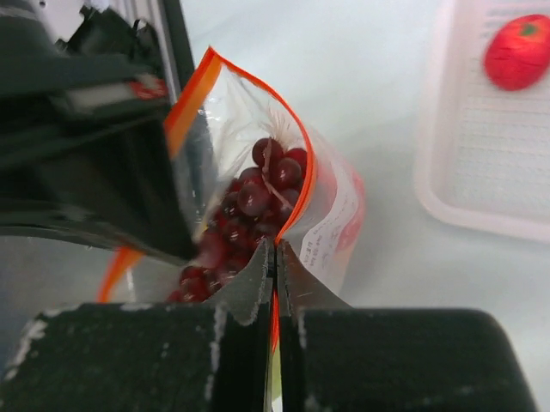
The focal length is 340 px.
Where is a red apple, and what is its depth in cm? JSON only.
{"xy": [519, 51], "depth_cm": 32.4}
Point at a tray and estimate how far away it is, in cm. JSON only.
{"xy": [490, 184], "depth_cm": 36.2}
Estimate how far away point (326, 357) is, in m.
0.03
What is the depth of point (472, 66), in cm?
38.7
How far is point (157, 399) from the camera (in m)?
0.03
